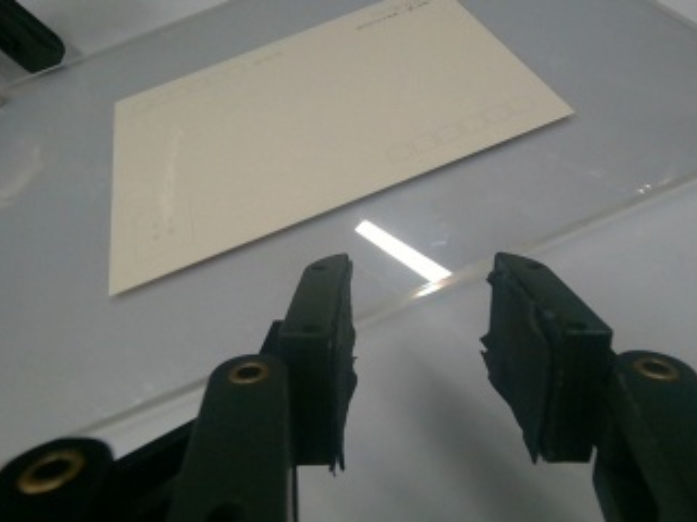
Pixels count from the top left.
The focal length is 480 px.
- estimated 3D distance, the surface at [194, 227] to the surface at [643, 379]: 16.6 centimeters.
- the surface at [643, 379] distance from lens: 6.2 centimeters.
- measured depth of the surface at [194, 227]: 19.1 centimeters.
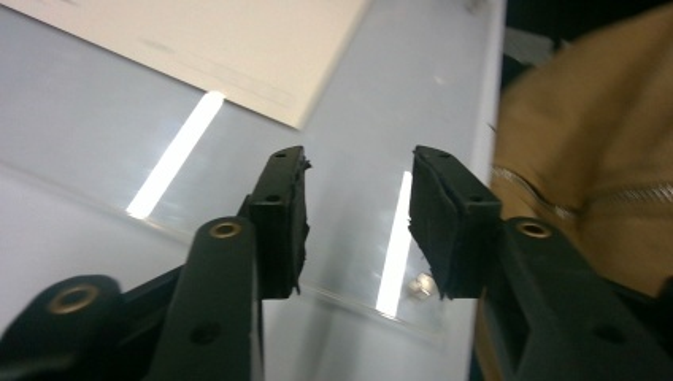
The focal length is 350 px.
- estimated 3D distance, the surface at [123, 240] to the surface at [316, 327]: 7.8 centimeters.
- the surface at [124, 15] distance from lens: 17.9 centimeters.
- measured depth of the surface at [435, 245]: 9.2 centimeters.
